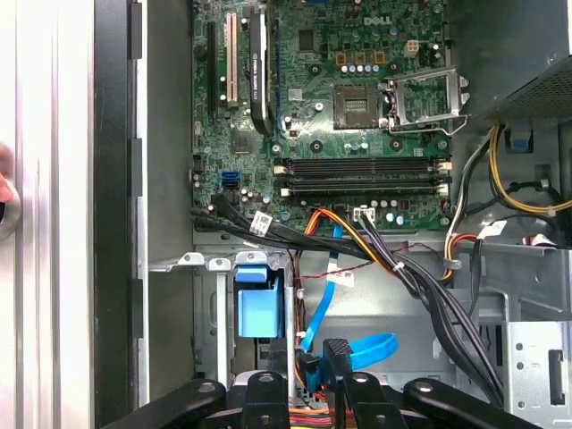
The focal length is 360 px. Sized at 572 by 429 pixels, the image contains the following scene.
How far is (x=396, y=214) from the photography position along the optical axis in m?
0.330

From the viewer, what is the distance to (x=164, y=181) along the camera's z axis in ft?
0.843

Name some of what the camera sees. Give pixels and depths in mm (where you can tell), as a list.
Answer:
- motherboard (357,117): 335 mm
- blue cable (357,349)

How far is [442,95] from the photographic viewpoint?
331mm

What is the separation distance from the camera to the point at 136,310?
0.188 m

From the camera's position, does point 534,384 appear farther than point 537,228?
No

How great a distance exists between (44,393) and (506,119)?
1.704 ft

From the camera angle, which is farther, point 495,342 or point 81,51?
point 81,51

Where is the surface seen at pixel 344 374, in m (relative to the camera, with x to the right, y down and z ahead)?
(0.021, 0.054, 0.123)

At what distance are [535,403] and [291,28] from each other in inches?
13.68

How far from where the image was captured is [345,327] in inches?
13.73

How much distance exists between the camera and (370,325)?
34.8 cm

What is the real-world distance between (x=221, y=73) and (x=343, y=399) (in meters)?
0.311

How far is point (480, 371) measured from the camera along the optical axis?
0.720 ft

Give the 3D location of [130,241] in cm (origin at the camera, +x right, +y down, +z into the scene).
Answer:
(-8.2, 1.2, 18.7)

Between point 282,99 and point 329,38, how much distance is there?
2.92 inches

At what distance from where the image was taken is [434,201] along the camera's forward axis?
331 millimetres

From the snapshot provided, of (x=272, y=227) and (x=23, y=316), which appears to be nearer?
(x=272, y=227)
